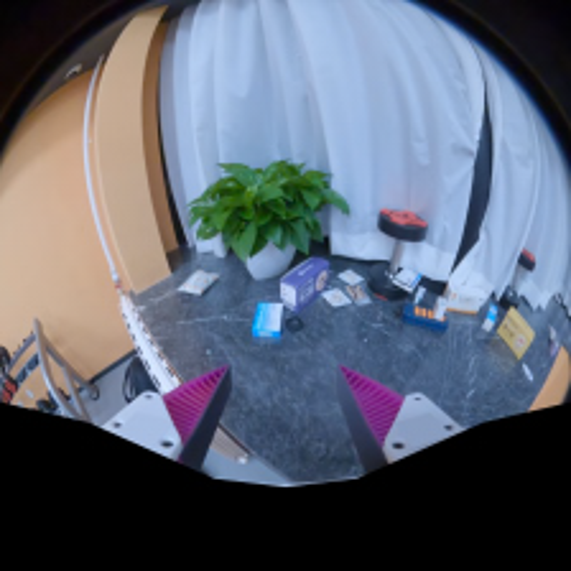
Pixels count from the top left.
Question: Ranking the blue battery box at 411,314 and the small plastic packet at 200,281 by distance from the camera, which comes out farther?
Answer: the small plastic packet

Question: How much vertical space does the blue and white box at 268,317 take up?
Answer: 27 mm

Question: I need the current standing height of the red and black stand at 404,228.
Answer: 264 mm

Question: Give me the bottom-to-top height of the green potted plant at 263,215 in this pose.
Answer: 382 mm

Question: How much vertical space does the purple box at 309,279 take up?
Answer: 97 mm

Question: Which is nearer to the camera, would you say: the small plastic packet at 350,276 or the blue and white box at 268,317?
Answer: the blue and white box

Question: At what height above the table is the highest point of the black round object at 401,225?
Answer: 266 mm

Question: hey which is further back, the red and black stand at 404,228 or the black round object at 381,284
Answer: the black round object

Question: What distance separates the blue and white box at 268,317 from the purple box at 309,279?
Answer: 161 mm

